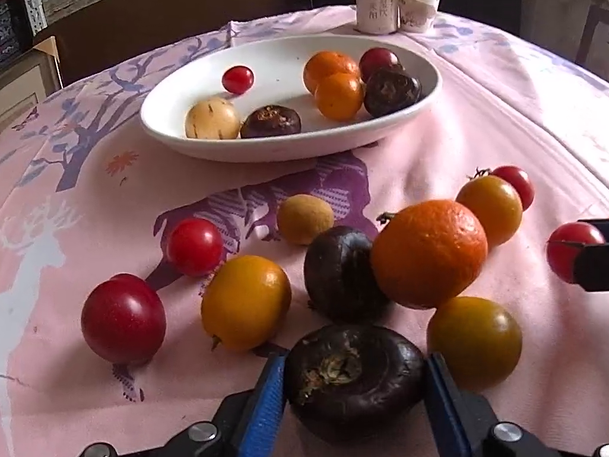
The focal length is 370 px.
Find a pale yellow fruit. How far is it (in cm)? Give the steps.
Position in the image: (304, 215)
Edges: (280, 234), (324, 201)
Apparent size = √((324 − 280)² + (234 − 201)²) = 55 px
Actual size ≈ 2.8 cm
Distance from the camera = focal length × actual size ÷ apparent size = 370 × 2.8 ÷ 55 = 18.8 cm
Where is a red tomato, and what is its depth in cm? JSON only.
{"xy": [565, 243], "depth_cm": 13.0}
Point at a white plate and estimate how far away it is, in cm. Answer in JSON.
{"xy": [278, 60], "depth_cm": 34.8}
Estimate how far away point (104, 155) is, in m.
0.264
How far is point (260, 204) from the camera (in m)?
0.212
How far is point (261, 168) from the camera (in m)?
0.234
